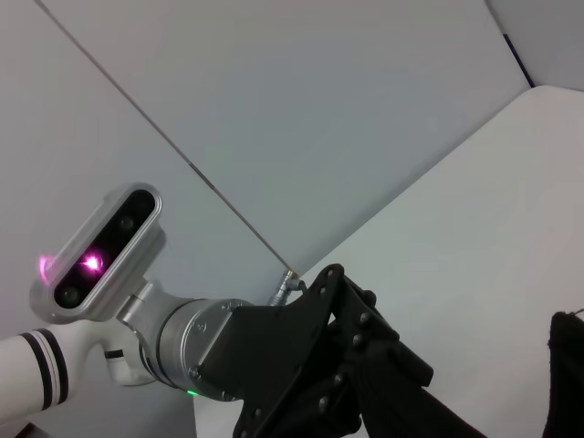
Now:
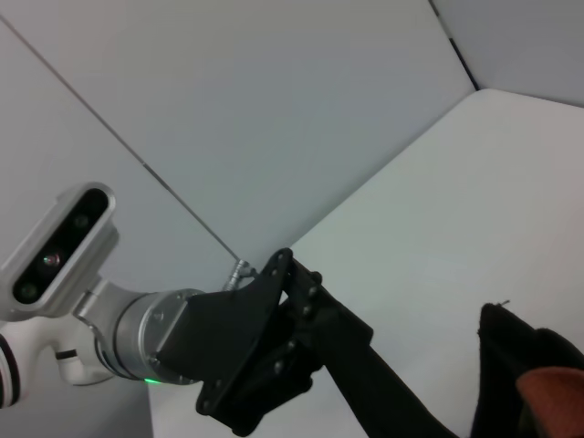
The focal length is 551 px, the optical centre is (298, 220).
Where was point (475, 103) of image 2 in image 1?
[530, 100]
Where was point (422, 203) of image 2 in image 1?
[473, 204]
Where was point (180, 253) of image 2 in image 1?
[223, 253]
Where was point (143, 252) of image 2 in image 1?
[188, 251]
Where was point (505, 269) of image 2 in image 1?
[566, 275]
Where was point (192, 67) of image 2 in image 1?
[238, 67]
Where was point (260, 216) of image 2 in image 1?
[304, 217]
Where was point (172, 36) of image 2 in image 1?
[218, 36]
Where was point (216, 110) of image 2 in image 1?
[261, 110]
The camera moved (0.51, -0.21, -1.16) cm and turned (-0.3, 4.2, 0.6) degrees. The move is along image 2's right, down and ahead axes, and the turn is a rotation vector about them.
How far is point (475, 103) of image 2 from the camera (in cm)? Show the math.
Same point in image 1: (530, 100)
Lens distortion: small
Corrected for the turn = (530, 100) rotated by (0.3, -4.2, -0.6) degrees = (483, 98)
Parallax in x = 483 - 475 = 8 px, too small to triangulate
Depth by eye ≈ 73.2 cm
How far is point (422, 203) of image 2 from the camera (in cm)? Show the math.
Same point in image 1: (473, 204)
Lens distortion: small
Corrected for the turn = (473, 204) rotated by (0.3, -4.2, -0.6) degrees = (429, 200)
Parallax in x = 429 - 422 = 7 px, too small to triangulate
Depth by eye ≈ 64.1 cm
